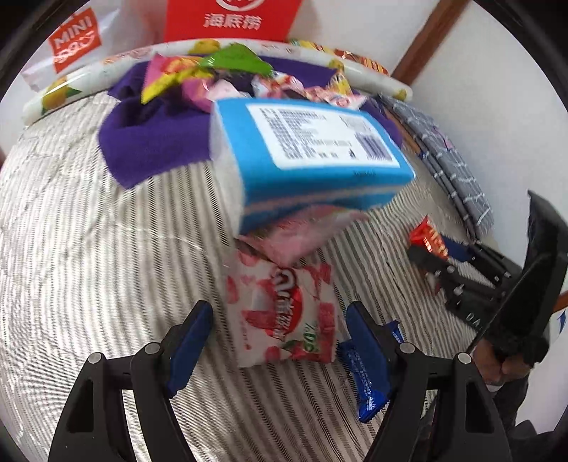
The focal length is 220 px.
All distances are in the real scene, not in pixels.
Prompt: The spot at pixel 266,105 to the spot at pixel 100,324, how far?
Response: A straight line from the spot at pixel 266,105 to the spot at pixel 100,324 would be 18.6 centimeters long.

Prompt: Is the spot at pixel 438,262 further back in the scene than the spot at pixel 100,324?
Response: Yep.

Prompt: Please compare the spot at pixel 124,171 and the spot at pixel 402,283 and say which is nearer to the camera.
Response: Comparing the spot at pixel 124,171 and the spot at pixel 402,283, the smaller distance from the camera belongs to the spot at pixel 124,171.

Prompt: Is the spot at pixel 266,105 nearer than 30 centimeters to the camera or not?
Response: Yep.

Prompt: I want to know how far the spot at pixel 444,314 is from the camera.
Response: The spot at pixel 444,314 sits 18.0 centimeters from the camera.

Prompt: How far into the scene is the spot at pixel 302,251, counting from the camera?
Response: The depth of the spot at pixel 302,251 is 12.0 centimeters.

